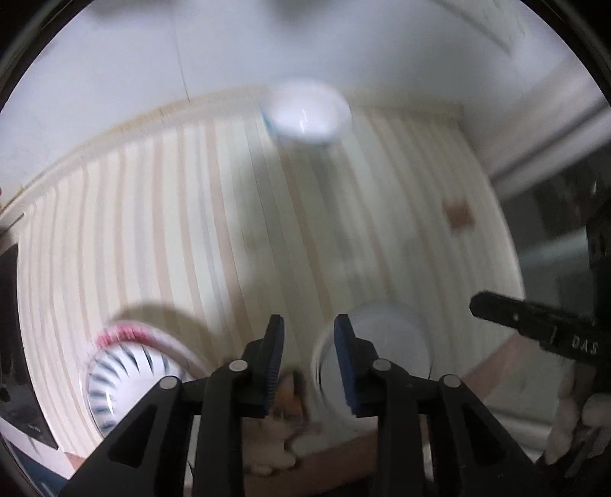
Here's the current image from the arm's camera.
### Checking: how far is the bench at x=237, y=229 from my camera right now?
About 26cm

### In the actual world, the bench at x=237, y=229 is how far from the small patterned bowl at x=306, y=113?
About 17cm

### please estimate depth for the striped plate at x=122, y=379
About 19cm

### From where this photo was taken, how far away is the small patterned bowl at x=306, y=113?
About 26cm

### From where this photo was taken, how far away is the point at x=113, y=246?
About 23cm

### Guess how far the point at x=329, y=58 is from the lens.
About 23cm

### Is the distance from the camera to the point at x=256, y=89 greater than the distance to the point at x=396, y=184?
No

